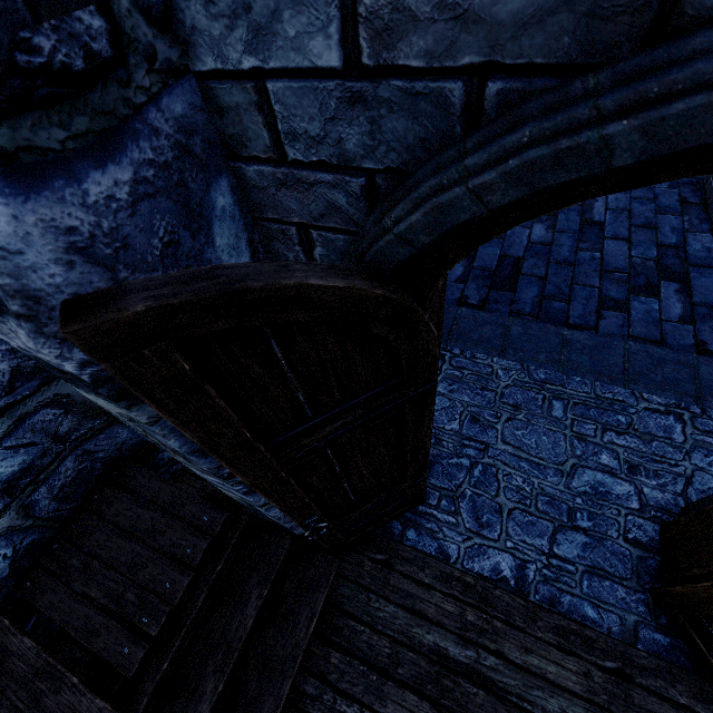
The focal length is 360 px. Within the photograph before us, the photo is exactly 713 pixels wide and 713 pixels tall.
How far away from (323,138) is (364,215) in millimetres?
207

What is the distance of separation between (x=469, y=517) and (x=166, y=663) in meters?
2.15

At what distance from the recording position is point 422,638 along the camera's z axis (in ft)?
7.72

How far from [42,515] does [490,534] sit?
3108 millimetres

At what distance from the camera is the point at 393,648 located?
2342 millimetres

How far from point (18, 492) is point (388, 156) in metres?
2.86

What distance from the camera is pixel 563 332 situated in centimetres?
362

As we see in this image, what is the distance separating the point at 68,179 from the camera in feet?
2.23

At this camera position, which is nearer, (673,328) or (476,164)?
(476,164)

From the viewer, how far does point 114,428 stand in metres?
2.58

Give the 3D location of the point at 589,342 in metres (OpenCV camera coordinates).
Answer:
(2.30, -0.14, 3.51)

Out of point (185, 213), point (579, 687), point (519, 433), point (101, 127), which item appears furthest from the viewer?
point (519, 433)

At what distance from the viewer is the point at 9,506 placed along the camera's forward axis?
217 centimetres

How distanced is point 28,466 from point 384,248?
266 cm

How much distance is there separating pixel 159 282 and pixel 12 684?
2.75m

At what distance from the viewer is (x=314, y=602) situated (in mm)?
2443

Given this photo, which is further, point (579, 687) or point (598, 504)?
point (598, 504)

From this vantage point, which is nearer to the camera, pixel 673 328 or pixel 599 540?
pixel 599 540

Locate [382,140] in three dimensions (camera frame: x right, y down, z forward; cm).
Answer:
(6, -48, 79)

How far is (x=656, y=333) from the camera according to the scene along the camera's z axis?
3.54m

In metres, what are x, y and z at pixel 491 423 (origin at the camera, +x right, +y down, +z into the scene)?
(1.20, 0.60, 3.16)

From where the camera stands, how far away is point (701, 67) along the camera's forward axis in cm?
46

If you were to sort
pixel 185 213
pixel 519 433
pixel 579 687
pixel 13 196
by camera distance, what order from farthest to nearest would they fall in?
pixel 519 433 → pixel 579 687 → pixel 185 213 → pixel 13 196
